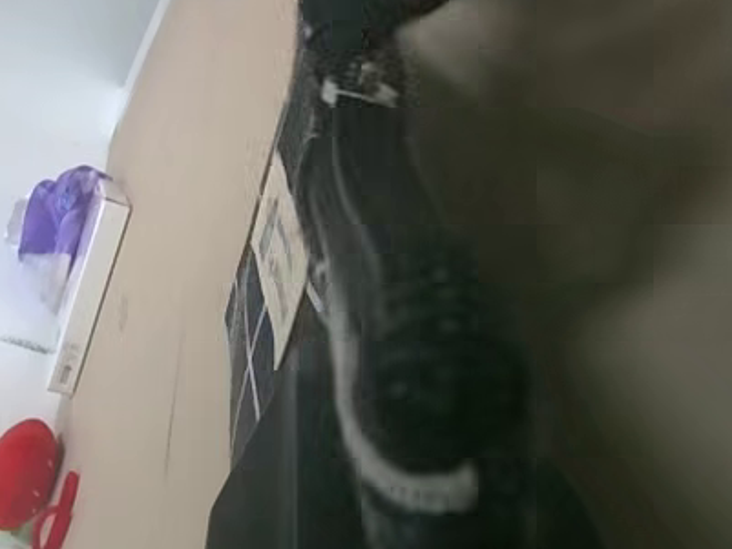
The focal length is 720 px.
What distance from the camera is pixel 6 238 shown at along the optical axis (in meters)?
0.770

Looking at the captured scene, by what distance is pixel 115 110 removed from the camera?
930 mm

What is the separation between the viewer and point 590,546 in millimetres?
68

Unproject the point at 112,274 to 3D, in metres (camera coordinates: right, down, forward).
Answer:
(-0.224, 0.000, 0.621)

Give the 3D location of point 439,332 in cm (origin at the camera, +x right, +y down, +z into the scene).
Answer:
(0.6, 0.5, 6.0)

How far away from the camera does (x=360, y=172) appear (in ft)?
0.220

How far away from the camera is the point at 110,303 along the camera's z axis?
1.905 feet

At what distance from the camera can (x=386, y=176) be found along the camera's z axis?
6.6cm

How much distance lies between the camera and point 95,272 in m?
0.618

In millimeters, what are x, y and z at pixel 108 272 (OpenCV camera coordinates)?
(-227, -1, 620)

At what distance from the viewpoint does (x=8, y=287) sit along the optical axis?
74.5 centimetres

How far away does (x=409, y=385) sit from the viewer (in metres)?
0.059
